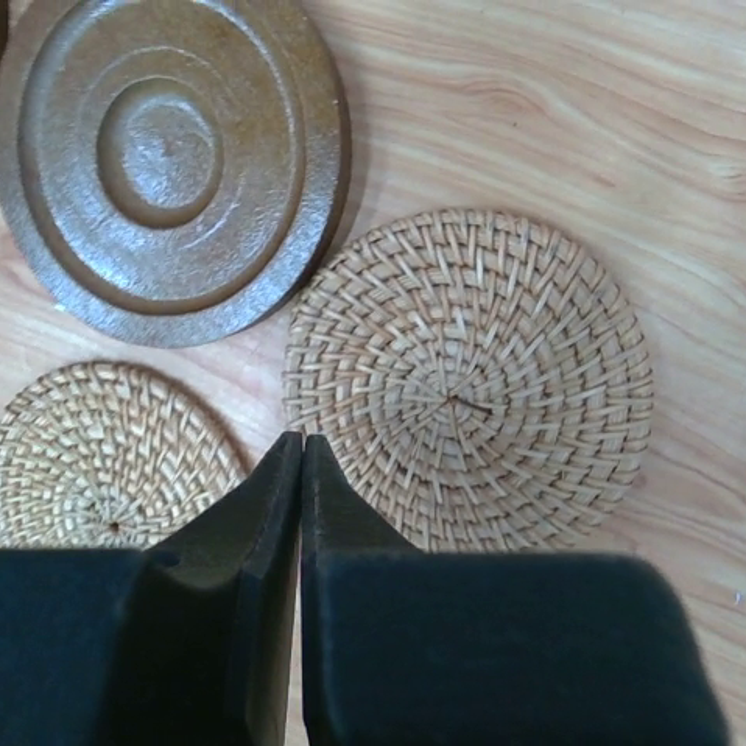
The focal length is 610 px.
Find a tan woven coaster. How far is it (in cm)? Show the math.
Location: (466, 358)
Endpoints: (345, 247), (611, 508)
Size in the image = √((611 - 345)² + (508 - 247)²) = 373 px
Real size ≈ 9.7 cm
Depth = focal length · real size / size in the image = 610 · 9.7 / 373 = 15.9 cm
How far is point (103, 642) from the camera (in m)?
0.030
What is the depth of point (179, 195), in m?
0.170
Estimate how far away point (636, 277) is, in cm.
14.7
